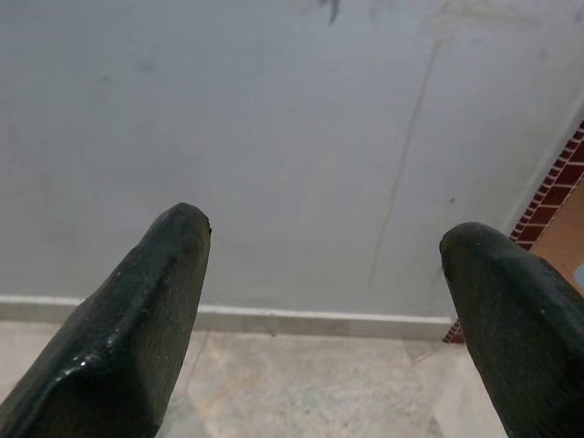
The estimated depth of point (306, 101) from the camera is 65.6 cm.
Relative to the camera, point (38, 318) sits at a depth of 92.3 cm.
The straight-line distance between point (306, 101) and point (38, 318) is 84.8 cm.
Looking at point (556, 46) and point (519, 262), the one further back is point (556, 46).
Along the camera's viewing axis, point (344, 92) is 65.2 cm out.
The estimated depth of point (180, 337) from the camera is 7.6 cm.
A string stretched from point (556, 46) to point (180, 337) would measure 78.1 cm.
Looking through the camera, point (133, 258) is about 7.1 cm away.
